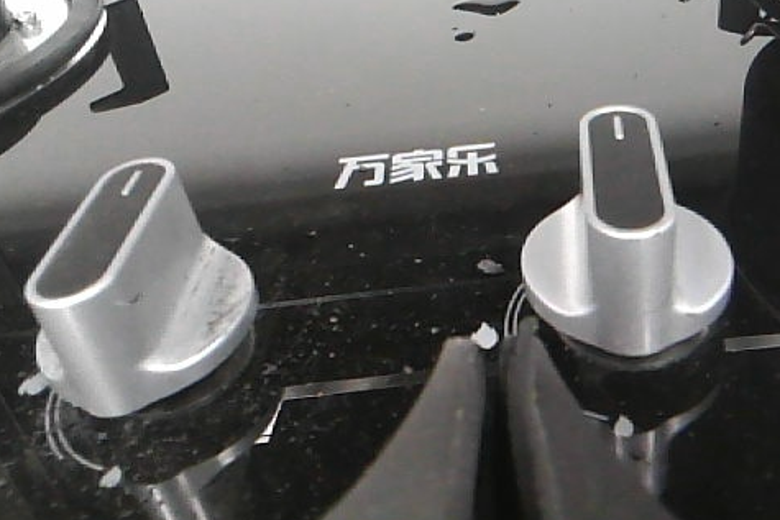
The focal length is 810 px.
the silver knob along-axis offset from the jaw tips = 26 mm
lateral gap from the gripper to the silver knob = 24 mm to the right
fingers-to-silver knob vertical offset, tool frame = 11 mm up
